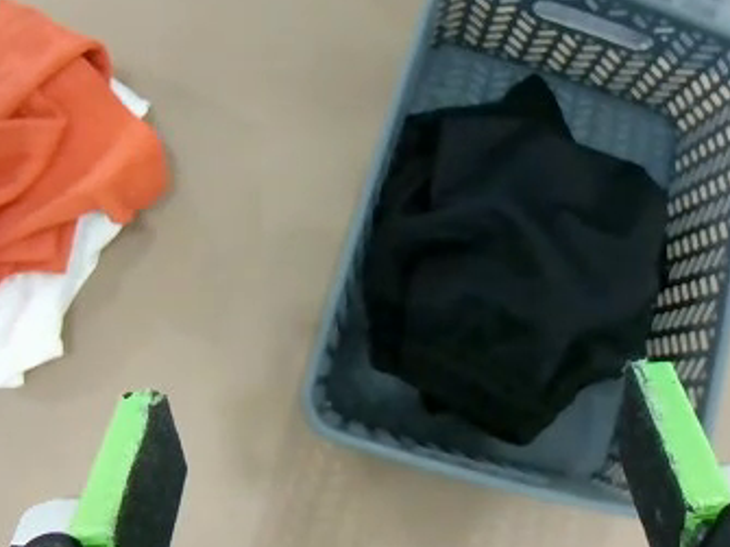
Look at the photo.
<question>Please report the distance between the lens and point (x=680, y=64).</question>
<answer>490 mm</answer>
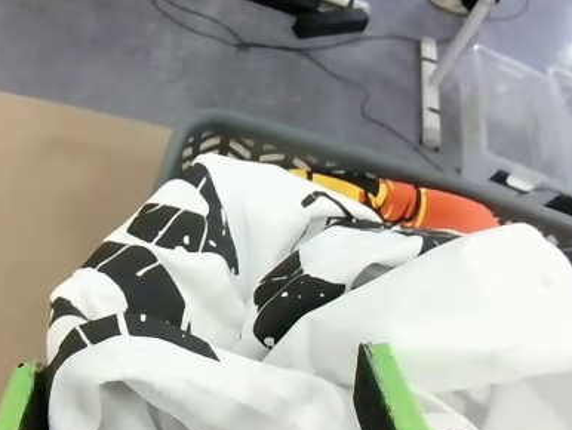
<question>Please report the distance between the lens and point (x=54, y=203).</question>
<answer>372 mm</answer>
